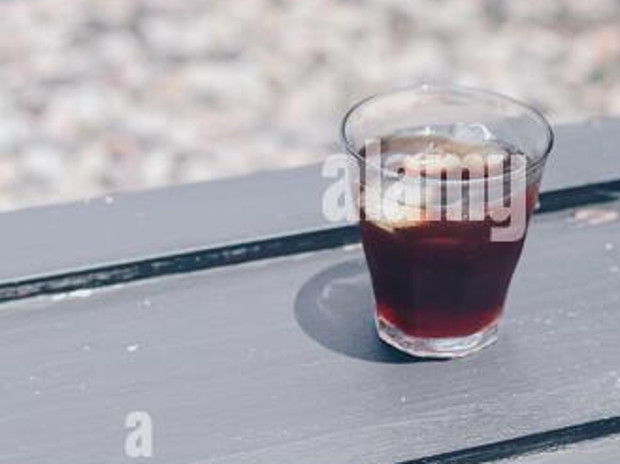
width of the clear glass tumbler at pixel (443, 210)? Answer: Edge to edge, the clear glass tumbler at pixel (443, 210) spans 7.1 cm.
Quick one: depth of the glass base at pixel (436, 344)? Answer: Looking through the camera, the glass base at pixel (436, 344) is about 78.9 cm away.
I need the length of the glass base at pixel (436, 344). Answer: The overall length of the glass base at pixel (436, 344) works out to 4.7 cm.
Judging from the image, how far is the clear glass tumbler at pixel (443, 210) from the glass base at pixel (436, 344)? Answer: Between the clear glass tumbler at pixel (443, 210) and the glass base at pixel (436, 344), the distance is 6.2 cm.
